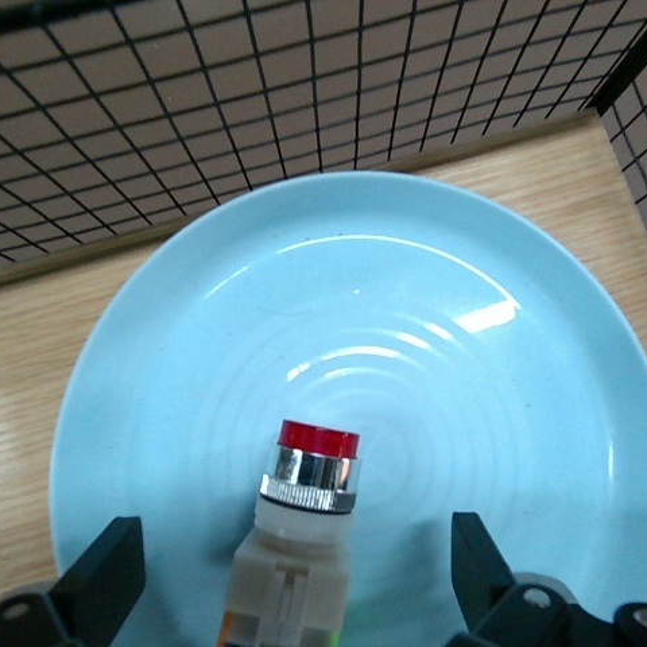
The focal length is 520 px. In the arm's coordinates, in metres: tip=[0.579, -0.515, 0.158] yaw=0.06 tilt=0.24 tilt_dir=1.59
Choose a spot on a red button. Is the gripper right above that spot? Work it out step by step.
Red button: pixel (303, 437)
Spot straight below the gripper: (300, 526)
Gap right in the image ~ 0.003 m
Gap up in the image ~ 0.029 m
Image right, in the arm's axes = (cos(yaw), sin(yaw)) = (cos(0.06), sin(0.06)) = (0.998, 0.060)
Image up, in the arm's axes = (-sin(yaw), cos(yaw)) = (-0.060, 0.998)
Move = gap right * image right + gap up * image up = 0.003 * (0.998, 0.060) + 0.029 * (-0.060, 0.998) = (0.001, 0.029) m
Target = tip + move = (0.579, -0.515) + (0.001, 0.029) = (0.580, -0.486) m
Length of the move = sqrt(0.001**2 + 0.029**2) = 0.029 m
Lined up (within 0.02 m)? 0.029 >= 0.02, so no
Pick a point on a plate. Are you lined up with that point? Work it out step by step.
Plate: pixel (392, 309)
Spot straight below the gripper: (300, 526)
Gap right in the image ~ 0.031 m
Gap up in the image ~ 0.069 m
Image right, in the arm's axes = (cos(yaw), sin(yaw)) = (cos(0.06), sin(0.06)) = (0.998, 0.060)
Image up, in the arm's axes = (-sin(yaw), cos(yaw)) = (-0.060, 0.998)
Move = gap right * image right + gap up * image up = 0.031 * (0.998, 0.060) + 0.069 * (-0.060, 0.998) = (0.027, 0.071) m
Target = tip + move = (0.579, -0.515) + (0.027, 0.071) = (0.606, -0.444) m
Length of the move = sqrt(0.027**2 + 0.071**2) = 0.076 m
Lined up (within 0.02 m)? 0.076 >= 0.02, so no
